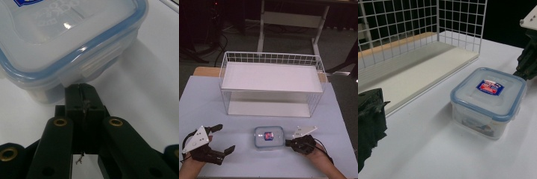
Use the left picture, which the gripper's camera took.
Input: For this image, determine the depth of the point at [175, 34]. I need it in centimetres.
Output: Looks like 15.6 cm.
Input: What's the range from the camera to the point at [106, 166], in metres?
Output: That's 0.070 m.
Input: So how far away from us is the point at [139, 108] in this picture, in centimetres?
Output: The depth is 12.3 cm.
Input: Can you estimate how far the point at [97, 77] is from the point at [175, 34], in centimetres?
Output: About 8.2 cm.
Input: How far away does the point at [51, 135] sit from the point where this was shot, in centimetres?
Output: I'd estimate 6.0 cm.
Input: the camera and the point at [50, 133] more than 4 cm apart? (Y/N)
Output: Y.
